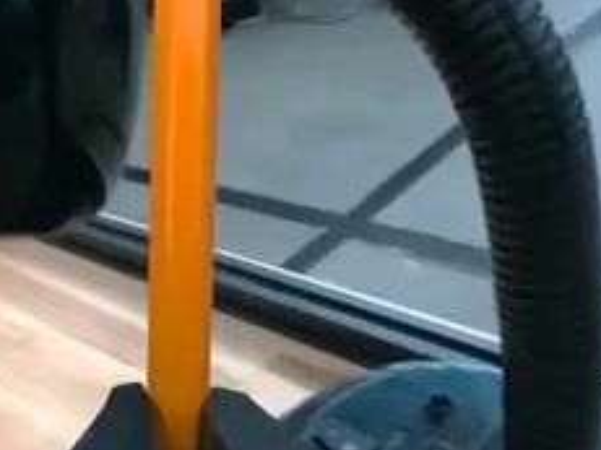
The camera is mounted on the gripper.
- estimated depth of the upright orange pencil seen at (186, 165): 4 in
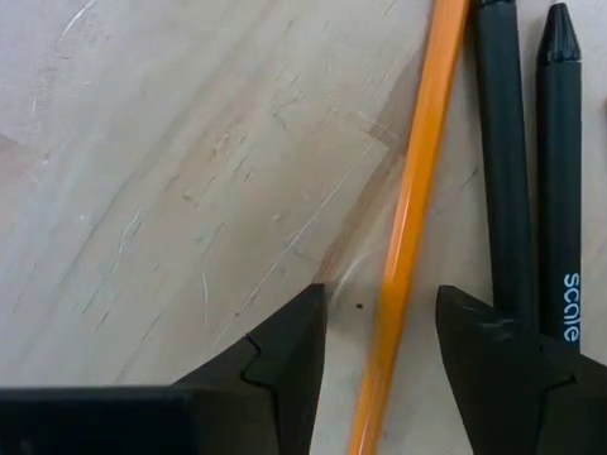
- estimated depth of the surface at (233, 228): 4 in
